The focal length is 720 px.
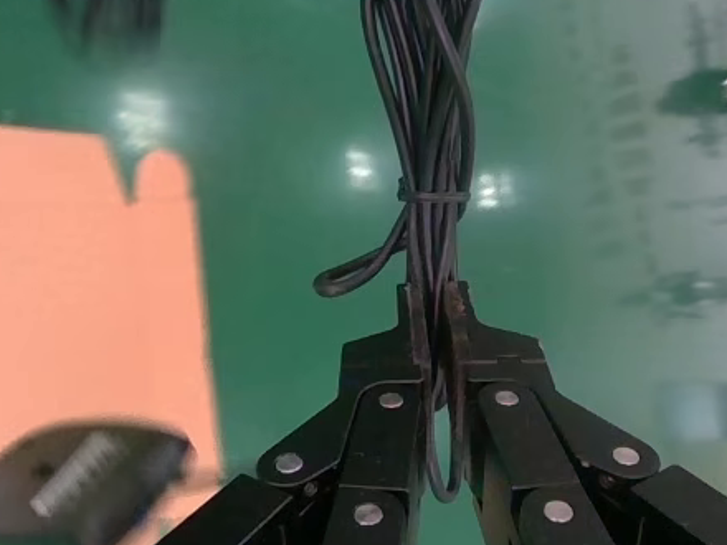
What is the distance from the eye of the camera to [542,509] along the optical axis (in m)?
0.09

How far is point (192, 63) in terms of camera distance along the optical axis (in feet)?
2.20

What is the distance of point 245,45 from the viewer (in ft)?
2.38

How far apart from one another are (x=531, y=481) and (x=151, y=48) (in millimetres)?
625

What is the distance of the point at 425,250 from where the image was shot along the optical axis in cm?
14.4

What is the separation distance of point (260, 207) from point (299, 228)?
5.3 centimetres

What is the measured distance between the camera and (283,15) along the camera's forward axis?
78.0 centimetres

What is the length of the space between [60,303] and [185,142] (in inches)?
8.36

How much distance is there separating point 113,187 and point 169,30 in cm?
20.1

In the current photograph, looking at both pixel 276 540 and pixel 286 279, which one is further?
pixel 286 279

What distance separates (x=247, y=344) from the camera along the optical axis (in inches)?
24.93

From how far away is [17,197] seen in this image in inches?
18.71

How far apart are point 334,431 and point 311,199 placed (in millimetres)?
655

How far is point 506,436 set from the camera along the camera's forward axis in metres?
0.10

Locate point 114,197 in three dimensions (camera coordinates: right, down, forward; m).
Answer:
(-0.179, -0.054, 0.530)

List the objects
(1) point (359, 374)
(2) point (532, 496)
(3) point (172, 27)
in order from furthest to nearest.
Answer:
(3) point (172, 27)
(1) point (359, 374)
(2) point (532, 496)

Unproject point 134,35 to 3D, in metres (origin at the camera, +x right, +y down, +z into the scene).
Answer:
(-0.195, -0.203, 0.631)

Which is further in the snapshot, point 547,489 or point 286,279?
point 286,279

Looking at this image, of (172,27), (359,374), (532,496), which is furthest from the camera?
(172,27)

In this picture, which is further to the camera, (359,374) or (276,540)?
(359,374)

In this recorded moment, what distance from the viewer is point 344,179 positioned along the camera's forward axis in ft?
2.64

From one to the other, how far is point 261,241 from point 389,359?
56.1 cm

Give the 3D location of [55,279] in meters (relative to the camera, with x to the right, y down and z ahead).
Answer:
(-0.204, 0.005, 0.485)
